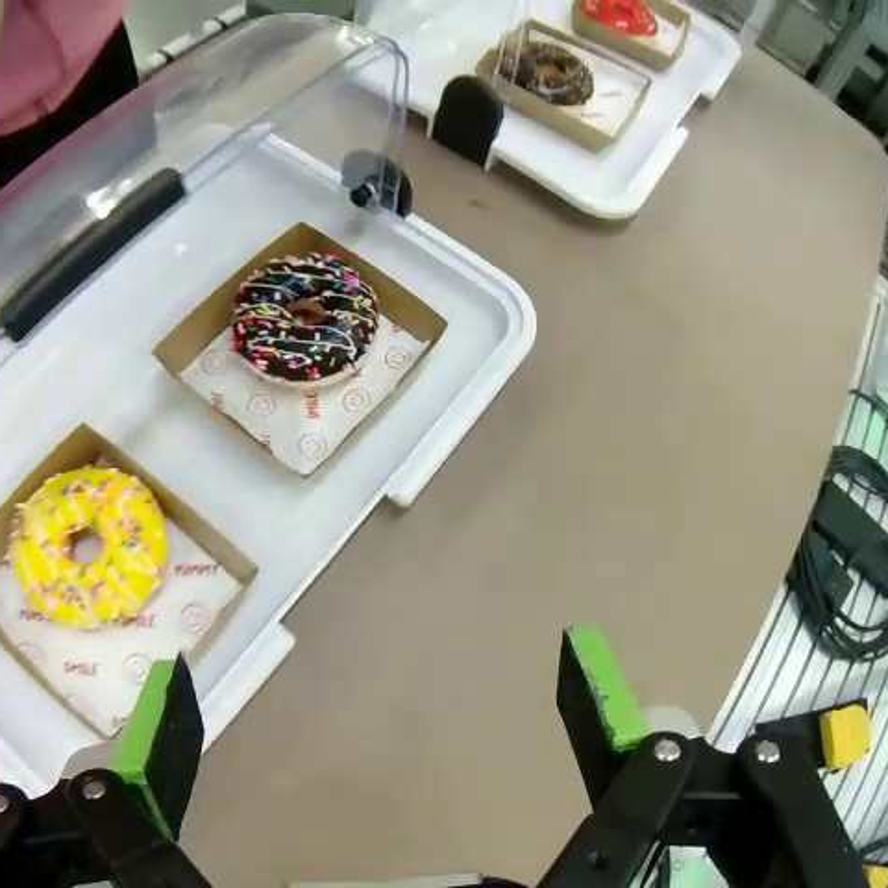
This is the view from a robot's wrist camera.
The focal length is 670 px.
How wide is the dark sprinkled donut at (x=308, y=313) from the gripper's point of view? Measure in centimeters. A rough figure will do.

Roughly 9 centimeters.

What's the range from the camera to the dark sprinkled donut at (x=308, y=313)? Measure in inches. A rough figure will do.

Roughly 16 inches.

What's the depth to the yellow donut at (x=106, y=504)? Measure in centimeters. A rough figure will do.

Roughly 36 centimeters.

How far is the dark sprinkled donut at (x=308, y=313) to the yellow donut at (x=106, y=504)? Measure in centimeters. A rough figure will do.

Roughly 17 centimeters.

